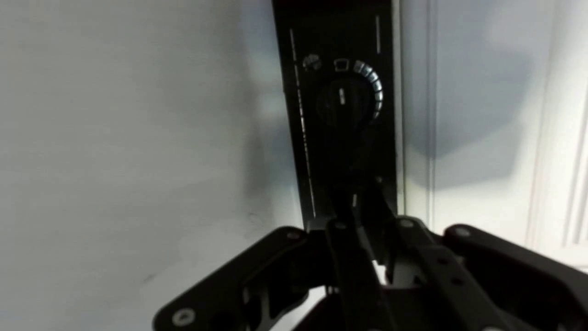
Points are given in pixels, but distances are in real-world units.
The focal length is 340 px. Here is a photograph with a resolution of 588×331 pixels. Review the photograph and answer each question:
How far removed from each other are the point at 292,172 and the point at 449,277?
3.64 inches

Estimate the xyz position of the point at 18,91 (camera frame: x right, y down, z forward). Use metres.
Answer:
(-0.065, -0.018, 0.078)

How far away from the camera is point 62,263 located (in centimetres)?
8.9

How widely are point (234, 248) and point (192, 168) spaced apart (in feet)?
0.144

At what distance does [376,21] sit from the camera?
0.144m

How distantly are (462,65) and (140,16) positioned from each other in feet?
0.438

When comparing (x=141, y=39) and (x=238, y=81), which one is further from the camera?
(x=238, y=81)

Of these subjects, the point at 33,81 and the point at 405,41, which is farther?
the point at 405,41

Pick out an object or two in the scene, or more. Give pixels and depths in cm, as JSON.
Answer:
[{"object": "black panel", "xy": [374, 158], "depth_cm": 16.4}, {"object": "dial", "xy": [344, 103], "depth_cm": 15.2}]

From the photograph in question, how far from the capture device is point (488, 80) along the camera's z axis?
0.506 feet

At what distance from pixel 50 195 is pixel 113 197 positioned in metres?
0.017

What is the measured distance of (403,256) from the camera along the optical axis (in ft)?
0.358

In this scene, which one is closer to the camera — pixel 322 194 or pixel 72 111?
pixel 72 111

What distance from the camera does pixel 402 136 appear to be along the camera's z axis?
0.170 meters

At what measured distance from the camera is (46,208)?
0.279ft

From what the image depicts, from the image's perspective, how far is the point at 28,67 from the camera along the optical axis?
8.0 cm

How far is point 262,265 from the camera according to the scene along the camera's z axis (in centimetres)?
10.4

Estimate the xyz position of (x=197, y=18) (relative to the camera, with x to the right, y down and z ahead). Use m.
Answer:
(-0.036, -0.054, 0.123)
